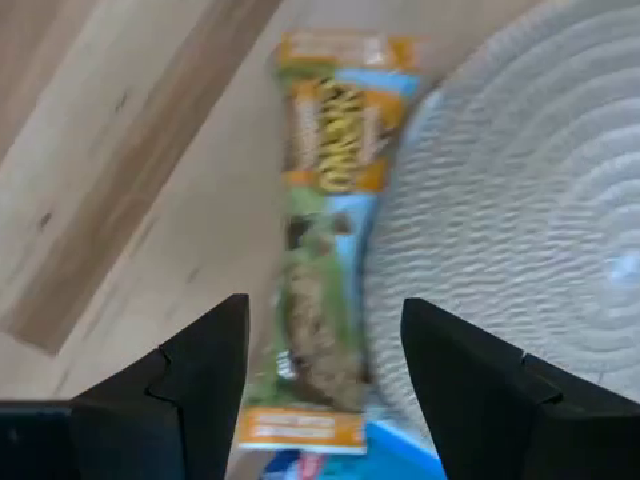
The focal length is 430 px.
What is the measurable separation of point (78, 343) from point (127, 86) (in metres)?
0.088

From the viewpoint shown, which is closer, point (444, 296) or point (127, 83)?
point (127, 83)

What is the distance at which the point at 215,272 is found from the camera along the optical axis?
14.8 centimetres

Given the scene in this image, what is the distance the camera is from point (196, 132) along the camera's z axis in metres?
0.139

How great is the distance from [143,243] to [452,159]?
0.109 m

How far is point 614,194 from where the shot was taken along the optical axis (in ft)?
0.557

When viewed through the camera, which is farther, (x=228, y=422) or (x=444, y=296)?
(x=444, y=296)

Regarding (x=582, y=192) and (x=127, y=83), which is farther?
(x=582, y=192)

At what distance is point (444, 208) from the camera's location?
0.504ft

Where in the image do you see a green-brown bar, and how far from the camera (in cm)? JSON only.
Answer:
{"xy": [324, 240], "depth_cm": 13.5}

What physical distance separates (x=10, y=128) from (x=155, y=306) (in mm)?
72

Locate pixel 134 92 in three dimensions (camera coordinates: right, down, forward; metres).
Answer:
(-0.059, -0.046, 0.133)

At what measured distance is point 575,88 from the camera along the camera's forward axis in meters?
0.158

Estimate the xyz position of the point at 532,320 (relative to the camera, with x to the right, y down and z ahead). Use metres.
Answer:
(0.081, 0.031, 0.168)

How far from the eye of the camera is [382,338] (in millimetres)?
157

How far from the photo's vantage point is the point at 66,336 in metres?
0.141

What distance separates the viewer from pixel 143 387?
5.9 centimetres

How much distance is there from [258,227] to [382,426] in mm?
82
